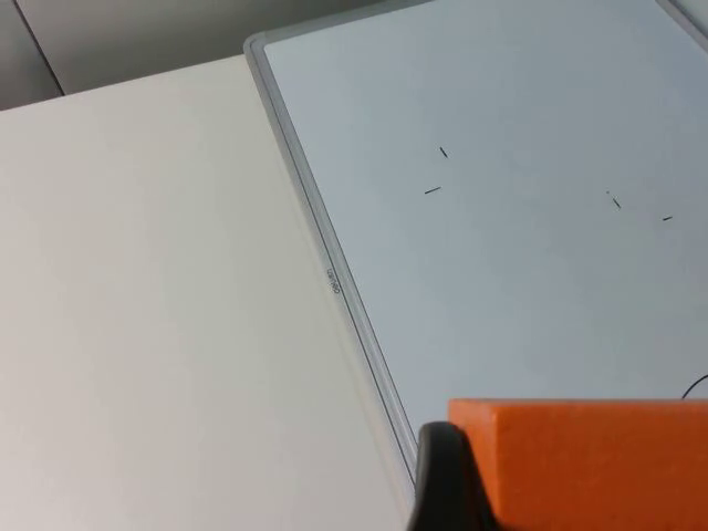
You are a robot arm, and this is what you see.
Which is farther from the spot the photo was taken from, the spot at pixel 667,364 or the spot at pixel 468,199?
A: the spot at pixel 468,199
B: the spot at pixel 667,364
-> A
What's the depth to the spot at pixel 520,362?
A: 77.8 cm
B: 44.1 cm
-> B
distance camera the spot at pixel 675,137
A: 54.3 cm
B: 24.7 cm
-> A
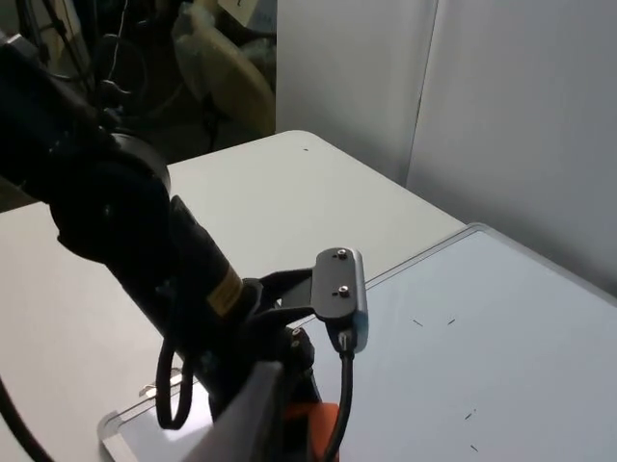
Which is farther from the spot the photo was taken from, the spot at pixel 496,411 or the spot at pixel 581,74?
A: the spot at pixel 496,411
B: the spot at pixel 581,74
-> B
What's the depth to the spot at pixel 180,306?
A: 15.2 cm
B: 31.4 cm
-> B
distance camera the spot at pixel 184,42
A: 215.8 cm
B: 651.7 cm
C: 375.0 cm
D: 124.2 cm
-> A
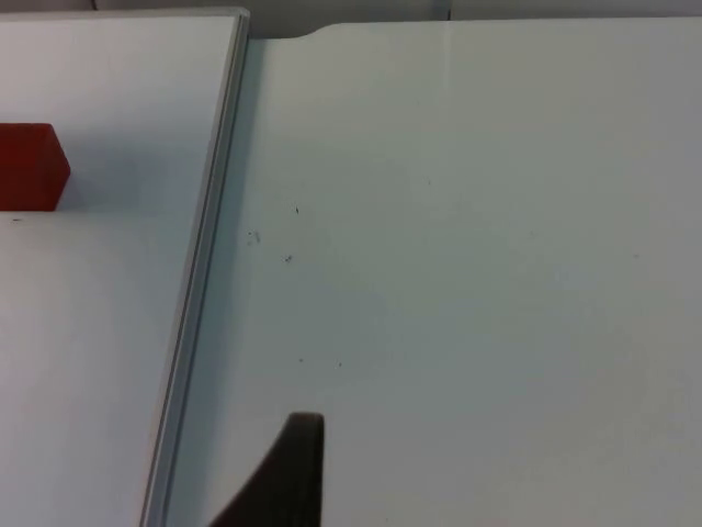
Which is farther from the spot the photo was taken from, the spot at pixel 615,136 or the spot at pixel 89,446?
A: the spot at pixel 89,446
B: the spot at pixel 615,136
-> B
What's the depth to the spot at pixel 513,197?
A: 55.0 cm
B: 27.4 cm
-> A
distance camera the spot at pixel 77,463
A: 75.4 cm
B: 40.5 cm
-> B
